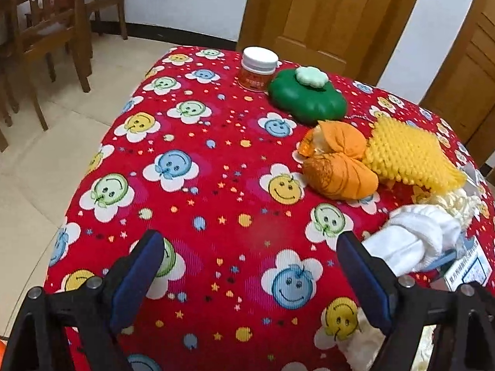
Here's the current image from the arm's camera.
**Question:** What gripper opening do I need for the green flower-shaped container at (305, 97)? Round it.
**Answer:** 4 in

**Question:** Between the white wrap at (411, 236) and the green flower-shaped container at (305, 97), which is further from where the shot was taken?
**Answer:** The green flower-shaped container

